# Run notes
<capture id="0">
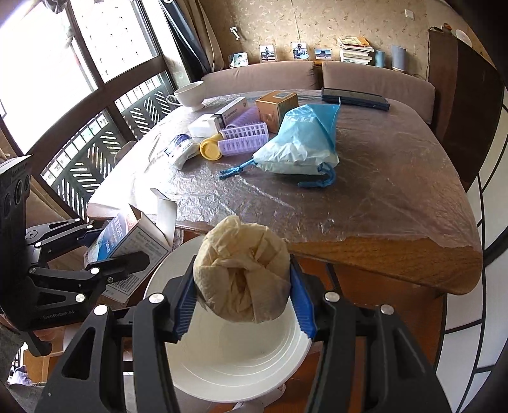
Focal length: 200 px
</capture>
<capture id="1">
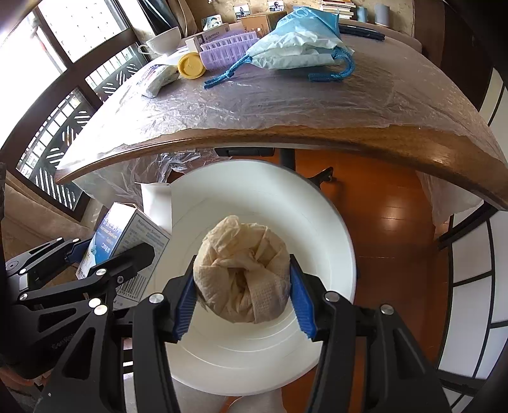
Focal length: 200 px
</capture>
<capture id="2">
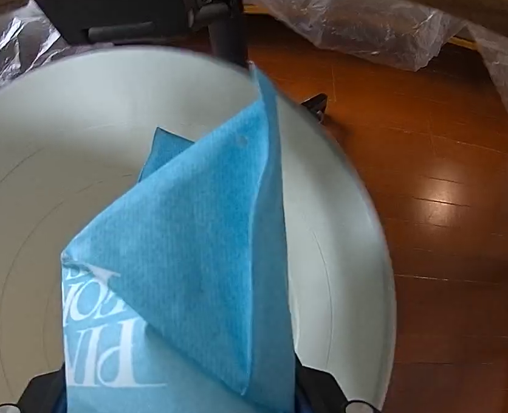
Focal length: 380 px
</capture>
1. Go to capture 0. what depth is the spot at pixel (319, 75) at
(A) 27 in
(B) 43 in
B
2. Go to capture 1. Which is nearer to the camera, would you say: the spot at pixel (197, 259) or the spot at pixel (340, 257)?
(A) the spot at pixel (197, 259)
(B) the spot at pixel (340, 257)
A
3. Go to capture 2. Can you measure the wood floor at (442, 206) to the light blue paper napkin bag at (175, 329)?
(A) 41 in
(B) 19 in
A
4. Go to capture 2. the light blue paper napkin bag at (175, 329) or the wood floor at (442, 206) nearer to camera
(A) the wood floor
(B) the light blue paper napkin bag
B
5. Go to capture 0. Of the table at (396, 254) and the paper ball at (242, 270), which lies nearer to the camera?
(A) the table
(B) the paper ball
B
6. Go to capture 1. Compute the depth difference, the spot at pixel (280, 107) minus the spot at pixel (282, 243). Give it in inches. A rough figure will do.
1 in
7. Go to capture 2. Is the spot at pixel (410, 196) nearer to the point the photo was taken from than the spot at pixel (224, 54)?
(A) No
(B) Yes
A
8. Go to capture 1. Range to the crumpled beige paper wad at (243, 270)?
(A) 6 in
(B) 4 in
B
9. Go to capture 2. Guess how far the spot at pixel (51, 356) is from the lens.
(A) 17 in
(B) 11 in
B
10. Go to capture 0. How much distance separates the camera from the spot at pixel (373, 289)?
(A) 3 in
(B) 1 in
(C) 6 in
C
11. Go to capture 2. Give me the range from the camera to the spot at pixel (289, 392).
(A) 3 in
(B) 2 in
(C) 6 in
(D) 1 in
A
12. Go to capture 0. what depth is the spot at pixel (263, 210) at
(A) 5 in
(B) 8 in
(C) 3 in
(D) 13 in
B
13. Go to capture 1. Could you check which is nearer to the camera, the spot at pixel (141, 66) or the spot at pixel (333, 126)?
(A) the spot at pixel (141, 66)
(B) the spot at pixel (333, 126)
B
